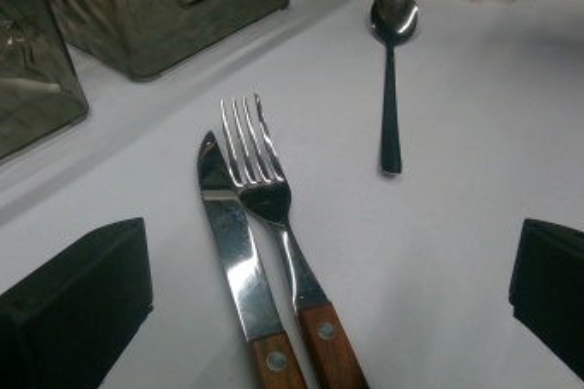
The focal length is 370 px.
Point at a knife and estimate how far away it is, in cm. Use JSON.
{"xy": [281, 384], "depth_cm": 11.0}
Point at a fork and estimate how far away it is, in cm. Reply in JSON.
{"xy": [252, 158], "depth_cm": 18.2}
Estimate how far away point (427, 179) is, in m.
0.186
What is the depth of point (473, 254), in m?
0.160
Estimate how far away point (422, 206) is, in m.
0.175
